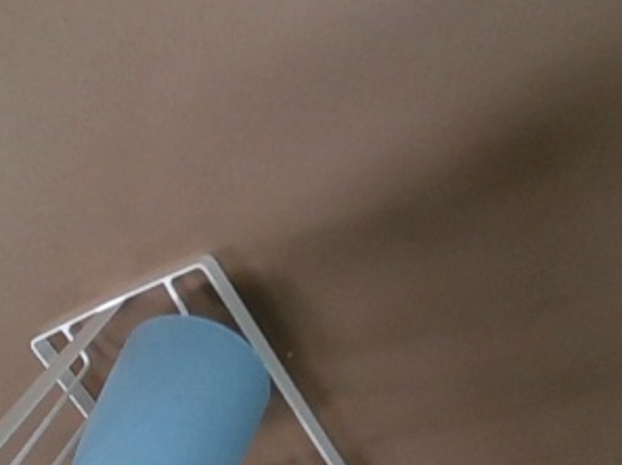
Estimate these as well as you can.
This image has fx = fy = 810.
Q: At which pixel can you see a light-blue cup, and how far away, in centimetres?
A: x=166, y=449, 33.5 centimeters
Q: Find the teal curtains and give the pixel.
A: This photo doesn't show any teal curtains.
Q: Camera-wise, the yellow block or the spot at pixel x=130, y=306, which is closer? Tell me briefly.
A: The camera can't see the yellow block from here.
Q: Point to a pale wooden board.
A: There isn't a pale wooden board in this view.
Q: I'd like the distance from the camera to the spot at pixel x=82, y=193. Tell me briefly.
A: Along the camera's viewing axis, the spot at pixel x=82, y=193 is 44.1 centimeters out.
